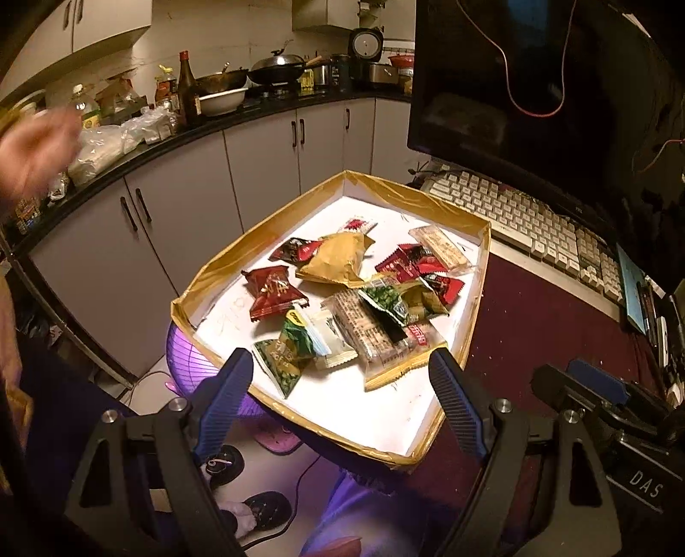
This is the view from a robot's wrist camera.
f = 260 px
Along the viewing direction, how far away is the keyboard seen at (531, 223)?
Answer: 339 mm.
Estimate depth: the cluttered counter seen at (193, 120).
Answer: 622 mm.
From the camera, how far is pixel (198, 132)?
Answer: 653 mm.
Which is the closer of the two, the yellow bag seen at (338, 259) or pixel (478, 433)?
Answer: Pixel (478, 433).
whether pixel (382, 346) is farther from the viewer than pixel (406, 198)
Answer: No.
